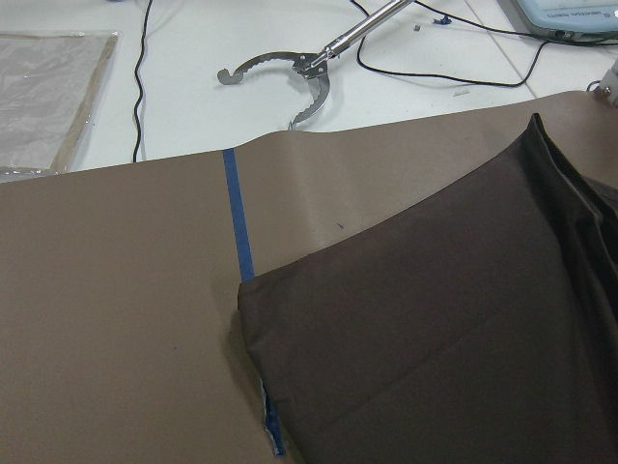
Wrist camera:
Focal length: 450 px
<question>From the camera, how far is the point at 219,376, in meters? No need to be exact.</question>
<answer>0.30 meters</answer>
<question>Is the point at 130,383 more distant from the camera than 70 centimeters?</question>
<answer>no</answer>
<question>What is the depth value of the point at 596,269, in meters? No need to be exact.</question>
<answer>0.33 meters</answer>
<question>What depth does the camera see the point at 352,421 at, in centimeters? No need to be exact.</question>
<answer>28 centimeters</answer>
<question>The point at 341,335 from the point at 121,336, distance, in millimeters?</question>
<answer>152 millimeters</answer>
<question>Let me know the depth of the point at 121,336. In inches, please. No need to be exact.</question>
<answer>12 inches</answer>
